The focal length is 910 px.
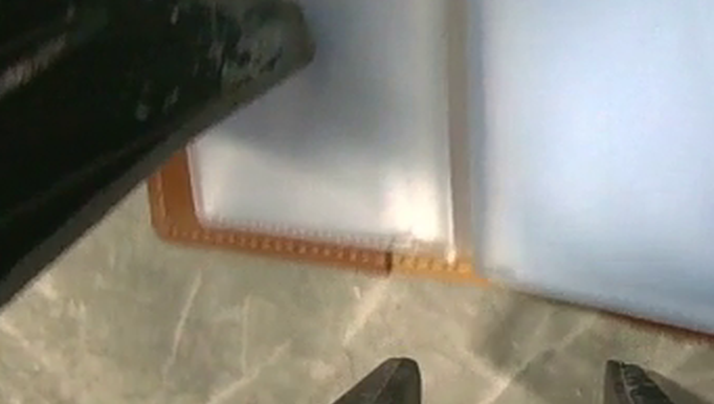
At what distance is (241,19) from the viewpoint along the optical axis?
14.9 centimetres

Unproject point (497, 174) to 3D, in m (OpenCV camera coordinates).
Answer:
(0.021, -0.004, 0.138)

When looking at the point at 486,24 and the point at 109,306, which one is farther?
the point at 109,306

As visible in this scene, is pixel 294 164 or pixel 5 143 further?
pixel 294 164

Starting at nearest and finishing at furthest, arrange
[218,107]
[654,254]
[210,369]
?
[654,254] → [218,107] → [210,369]

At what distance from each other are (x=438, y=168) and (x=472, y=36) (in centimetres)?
2.3

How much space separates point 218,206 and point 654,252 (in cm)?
9.4

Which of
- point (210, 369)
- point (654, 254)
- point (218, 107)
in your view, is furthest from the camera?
point (210, 369)

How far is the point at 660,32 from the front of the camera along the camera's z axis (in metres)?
0.115

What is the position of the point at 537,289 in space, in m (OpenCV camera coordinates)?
(0.028, 0.014, 0.139)

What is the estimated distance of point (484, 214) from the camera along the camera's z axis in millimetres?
143

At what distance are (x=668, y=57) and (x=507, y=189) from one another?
33 millimetres

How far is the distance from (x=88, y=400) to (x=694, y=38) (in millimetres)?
173

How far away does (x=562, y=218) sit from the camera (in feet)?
0.432

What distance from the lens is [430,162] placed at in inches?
5.99

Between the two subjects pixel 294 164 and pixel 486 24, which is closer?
pixel 486 24

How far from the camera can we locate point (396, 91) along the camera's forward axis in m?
0.153

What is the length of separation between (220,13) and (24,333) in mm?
126

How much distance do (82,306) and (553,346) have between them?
0.391 feet

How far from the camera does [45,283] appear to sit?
230 millimetres

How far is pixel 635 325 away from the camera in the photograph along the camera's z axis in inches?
5.60

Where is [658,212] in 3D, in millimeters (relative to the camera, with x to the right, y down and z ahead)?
(41, 1, 120)

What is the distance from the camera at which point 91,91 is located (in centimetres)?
14.0
